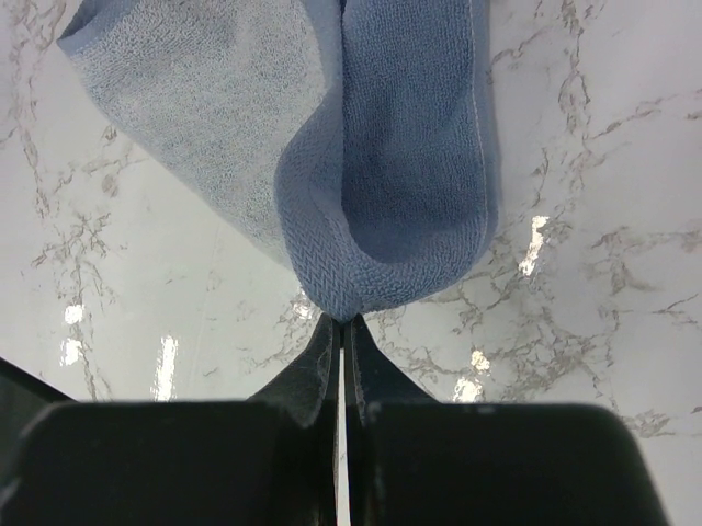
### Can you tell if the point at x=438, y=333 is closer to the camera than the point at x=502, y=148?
no

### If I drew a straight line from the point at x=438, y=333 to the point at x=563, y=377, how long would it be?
about 6.0 centimeters

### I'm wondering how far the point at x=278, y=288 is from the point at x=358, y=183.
about 8.0 centimeters

